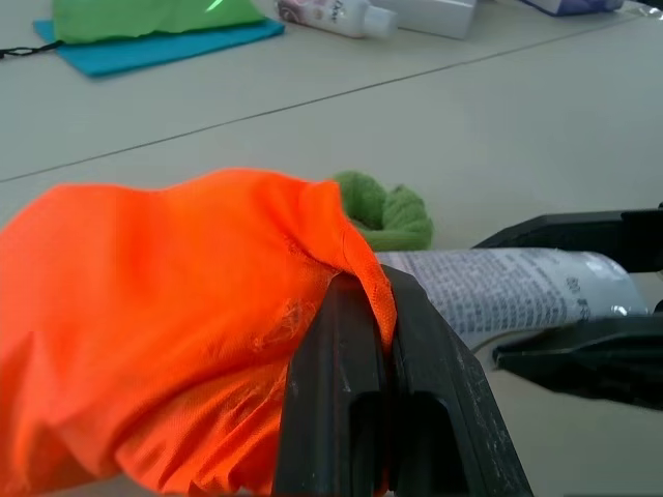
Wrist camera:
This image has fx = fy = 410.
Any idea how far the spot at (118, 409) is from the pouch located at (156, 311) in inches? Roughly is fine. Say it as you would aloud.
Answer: one inch
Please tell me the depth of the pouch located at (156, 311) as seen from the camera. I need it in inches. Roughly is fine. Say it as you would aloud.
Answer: four inches
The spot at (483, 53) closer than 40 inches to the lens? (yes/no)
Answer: yes
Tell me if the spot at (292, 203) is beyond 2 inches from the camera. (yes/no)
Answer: yes
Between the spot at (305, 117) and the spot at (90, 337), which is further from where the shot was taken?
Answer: the spot at (305, 117)
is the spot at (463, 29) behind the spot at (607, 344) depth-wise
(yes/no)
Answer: yes
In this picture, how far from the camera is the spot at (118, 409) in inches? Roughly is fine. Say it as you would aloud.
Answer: four inches
